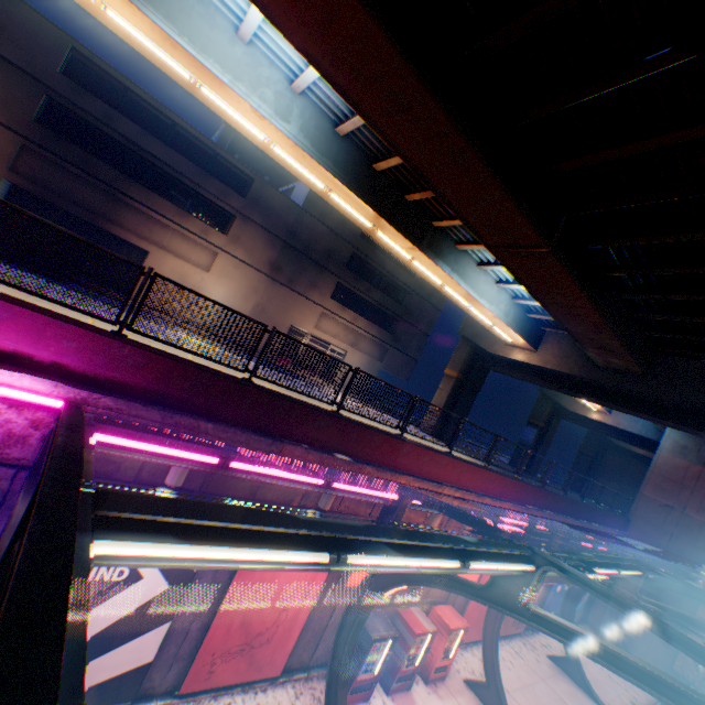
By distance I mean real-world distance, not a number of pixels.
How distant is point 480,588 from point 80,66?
30.8m

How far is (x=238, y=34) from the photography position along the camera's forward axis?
9.49 m

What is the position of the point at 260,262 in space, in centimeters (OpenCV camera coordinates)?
(-707, -690, 2709)

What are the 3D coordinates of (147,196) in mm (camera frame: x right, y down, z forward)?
(-13059, -9908, 22406)

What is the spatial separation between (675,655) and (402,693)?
18.6 m

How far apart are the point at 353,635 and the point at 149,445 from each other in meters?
6.88

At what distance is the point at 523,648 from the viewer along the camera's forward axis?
16.3m

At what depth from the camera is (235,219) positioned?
84.1 ft

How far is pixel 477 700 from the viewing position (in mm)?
11953

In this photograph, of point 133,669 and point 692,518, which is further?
point 692,518

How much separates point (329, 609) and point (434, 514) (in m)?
3.99

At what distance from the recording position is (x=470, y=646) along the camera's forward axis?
14648 millimetres

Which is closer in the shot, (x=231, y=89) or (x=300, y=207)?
(x=231, y=89)

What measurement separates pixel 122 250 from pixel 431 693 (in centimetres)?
2845

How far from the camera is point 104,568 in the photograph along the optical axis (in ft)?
20.7

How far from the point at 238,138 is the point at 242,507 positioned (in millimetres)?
54238

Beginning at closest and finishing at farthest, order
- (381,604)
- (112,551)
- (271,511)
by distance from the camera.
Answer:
(112,551), (271,511), (381,604)

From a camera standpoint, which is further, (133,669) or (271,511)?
(133,669)

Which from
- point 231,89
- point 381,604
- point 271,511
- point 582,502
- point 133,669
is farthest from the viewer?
point 582,502

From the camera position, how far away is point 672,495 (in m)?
21.9

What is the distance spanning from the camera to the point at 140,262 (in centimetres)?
2467

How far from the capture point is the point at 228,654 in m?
8.22

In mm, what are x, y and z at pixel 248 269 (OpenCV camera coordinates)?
(-7895, -6308, 26734)
